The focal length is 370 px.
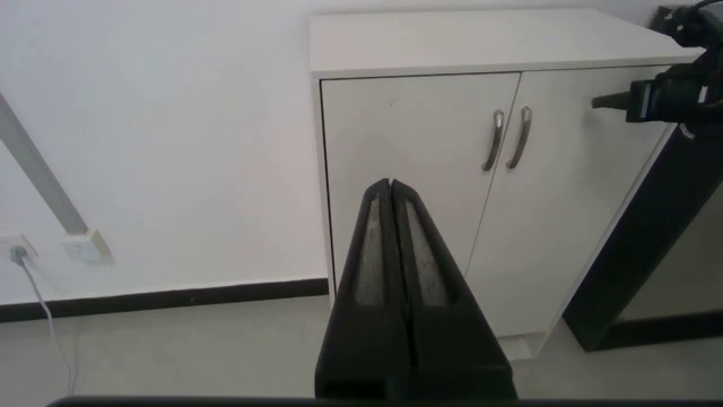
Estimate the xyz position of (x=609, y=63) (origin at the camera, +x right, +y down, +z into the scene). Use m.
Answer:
(0.288, -0.167, 0.421)

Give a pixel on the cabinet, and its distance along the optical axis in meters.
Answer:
[475,41], 0.468 meters

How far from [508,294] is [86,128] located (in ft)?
2.759

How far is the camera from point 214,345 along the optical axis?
3.011 ft

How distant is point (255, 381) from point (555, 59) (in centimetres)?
86.8

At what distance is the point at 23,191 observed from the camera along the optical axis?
72.0cm

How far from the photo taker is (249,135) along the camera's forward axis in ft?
2.304

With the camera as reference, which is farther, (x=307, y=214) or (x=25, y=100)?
(x=307, y=214)

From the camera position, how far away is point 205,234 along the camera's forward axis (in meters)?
0.849

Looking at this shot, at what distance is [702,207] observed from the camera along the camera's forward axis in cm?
58.3

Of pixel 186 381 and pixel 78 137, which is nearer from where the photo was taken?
pixel 78 137

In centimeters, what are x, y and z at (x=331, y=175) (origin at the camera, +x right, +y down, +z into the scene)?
(-3.7, -4.1, 46.1)

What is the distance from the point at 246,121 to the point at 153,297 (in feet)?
1.891

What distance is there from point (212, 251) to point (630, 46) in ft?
2.863

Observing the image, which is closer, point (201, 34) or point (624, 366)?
point (201, 34)

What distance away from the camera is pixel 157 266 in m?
0.894

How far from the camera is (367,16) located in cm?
57.0

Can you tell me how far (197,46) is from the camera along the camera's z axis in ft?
1.953
